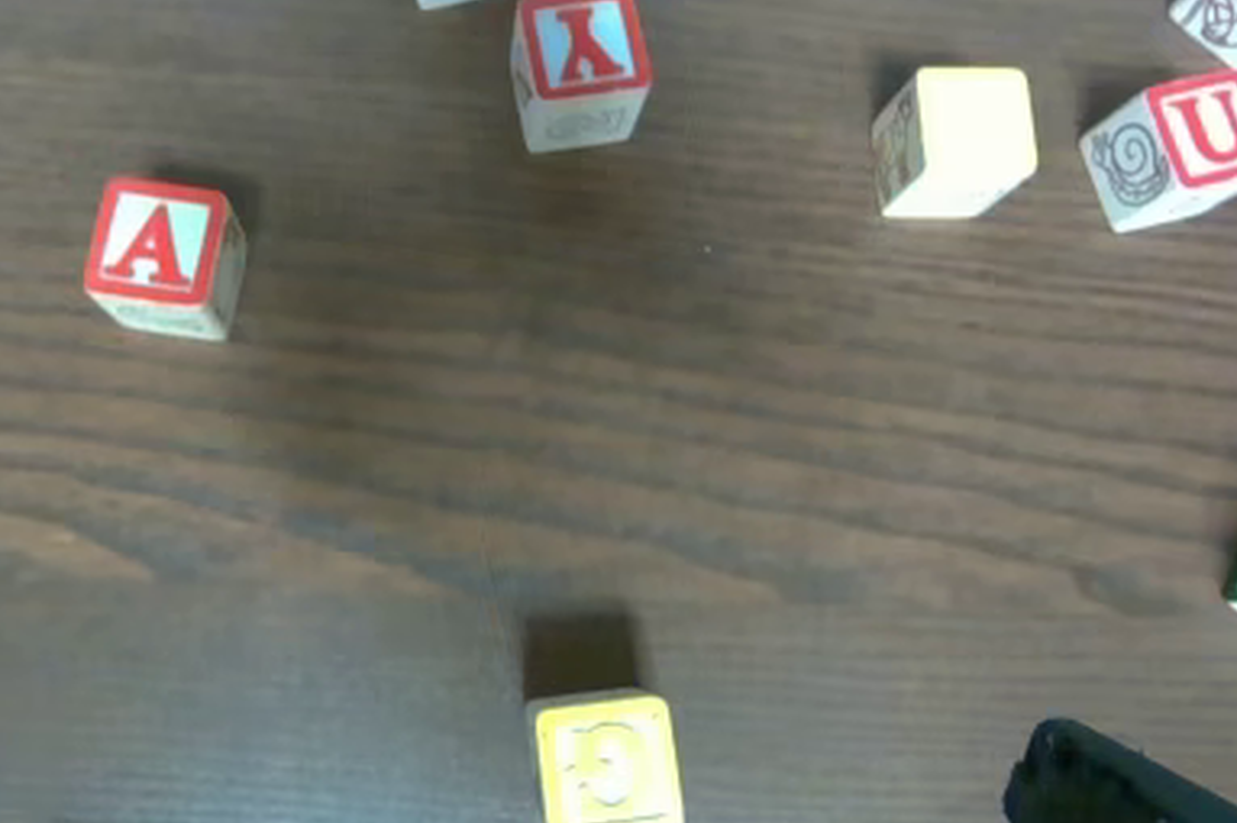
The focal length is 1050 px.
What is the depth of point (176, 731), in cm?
25.7
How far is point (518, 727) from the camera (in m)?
0.261
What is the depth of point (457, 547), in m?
0.269
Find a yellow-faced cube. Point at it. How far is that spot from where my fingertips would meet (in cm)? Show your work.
Where the fingertips would meet: pixel (474, 781), depth: about 9.5 cm
Yellow-faced cube: pixel (602, 734), depth: about 23.2 cm
Ahead = object depth - fingertip depth = 23.2 - 9.5 = 13.7 cm
Right of the fingertips: about 2.7 cm
Down from the fingertips: about 3.8 cm
Total distance = sqrt(ahead^2 + right^2 + down^2) = sqrt(13.7^2 + 2.7^2 + 3.8^2) = 14.5 cm
